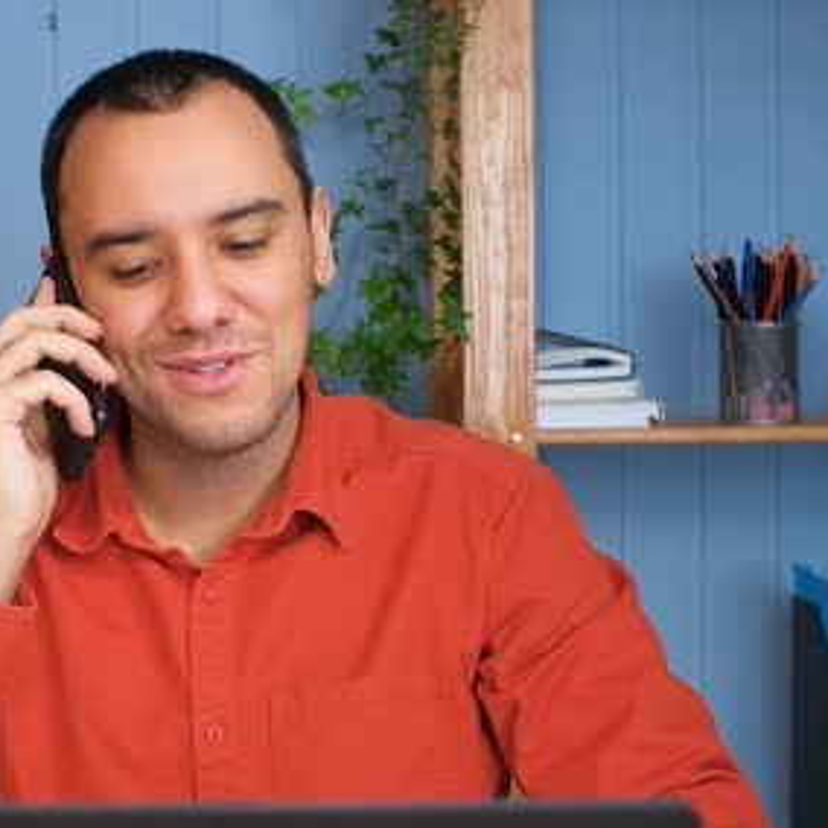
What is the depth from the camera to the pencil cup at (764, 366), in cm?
240.8
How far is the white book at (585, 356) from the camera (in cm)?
235.0
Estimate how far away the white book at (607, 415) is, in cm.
234.2
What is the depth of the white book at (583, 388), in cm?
235.2
